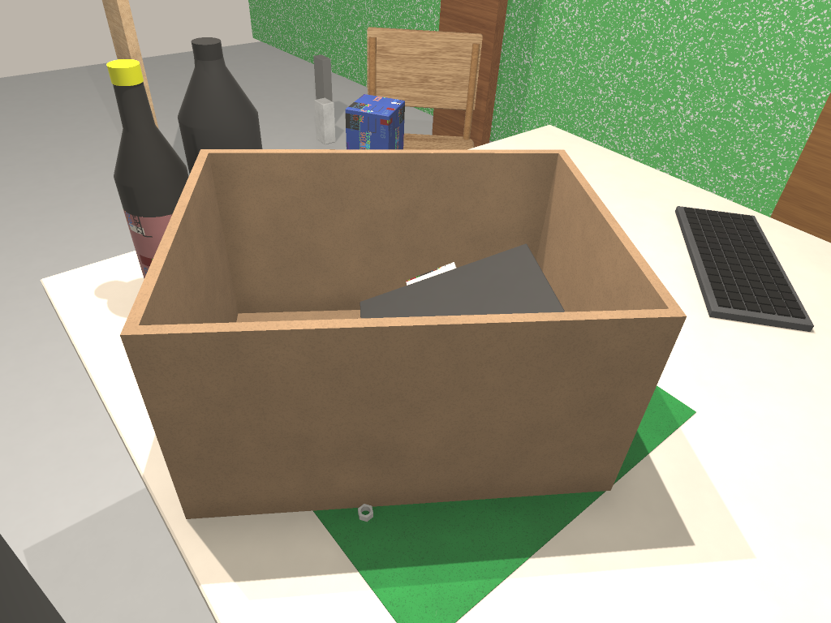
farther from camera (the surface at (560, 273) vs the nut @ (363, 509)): The surface at (560, 273)
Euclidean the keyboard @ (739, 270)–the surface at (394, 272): 52 centimeters
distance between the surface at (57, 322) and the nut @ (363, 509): 196 centimeters
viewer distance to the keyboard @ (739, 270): 86 centimeters
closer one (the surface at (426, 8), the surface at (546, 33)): The surface at (546, 33)
